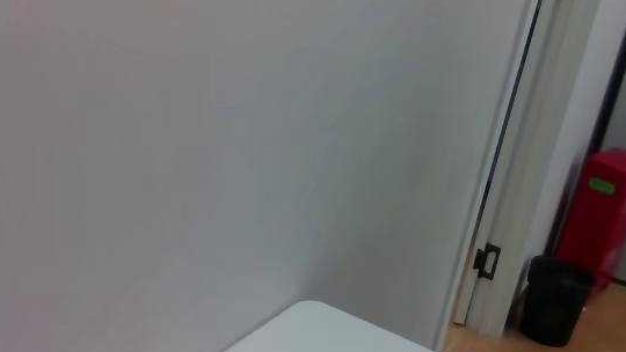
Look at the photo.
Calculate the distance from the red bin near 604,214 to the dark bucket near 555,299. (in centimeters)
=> 49.9 cm
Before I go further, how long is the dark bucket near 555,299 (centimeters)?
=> 29.3 cm
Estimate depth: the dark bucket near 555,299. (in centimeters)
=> 235.4 cm
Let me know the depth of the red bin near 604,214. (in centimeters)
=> 267.0 cm
